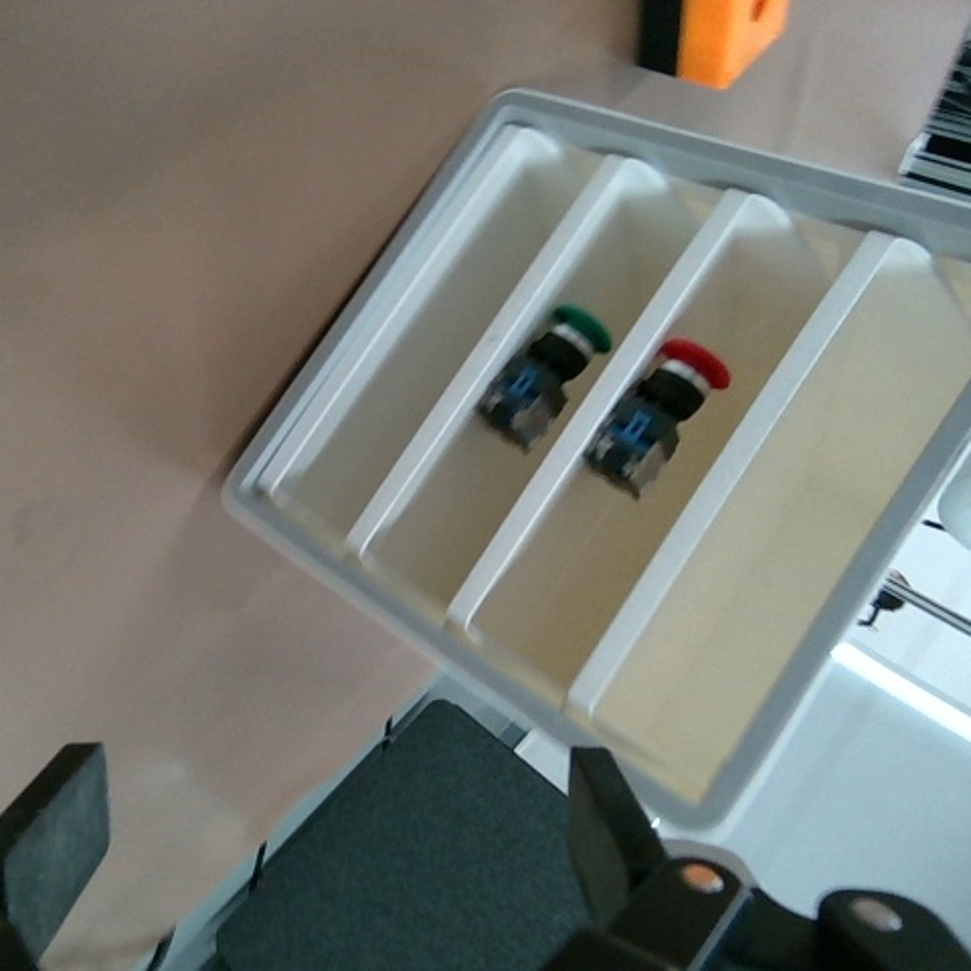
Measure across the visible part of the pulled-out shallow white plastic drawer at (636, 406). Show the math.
Actual span ~ 28.0 cm
Edges: (459, 671), (800, 164)
Span in the image = sqrt((800 - 459)**2 + (671 - 164)**2) = 611 px
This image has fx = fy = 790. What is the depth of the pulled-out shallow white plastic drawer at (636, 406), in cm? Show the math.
Distance from the camera = focal length * actual span / span in the image = 790 * 28.0 / 611 = 36.2 cm
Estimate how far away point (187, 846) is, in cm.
63.3
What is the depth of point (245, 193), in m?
0.355
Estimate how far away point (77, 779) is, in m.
0.136
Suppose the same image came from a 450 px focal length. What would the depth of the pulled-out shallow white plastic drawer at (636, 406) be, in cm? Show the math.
Distance from the camera = focal length * actual span / span in the image = 450 * 28.0 / 611 = 20.6 cm
